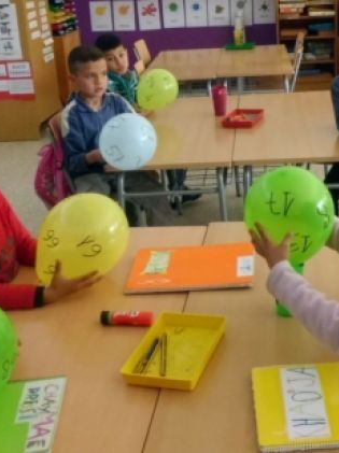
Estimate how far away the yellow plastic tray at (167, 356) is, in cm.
141.5
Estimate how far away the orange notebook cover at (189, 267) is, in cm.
177.6
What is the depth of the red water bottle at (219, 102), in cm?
354.7
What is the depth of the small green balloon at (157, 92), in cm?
351.8
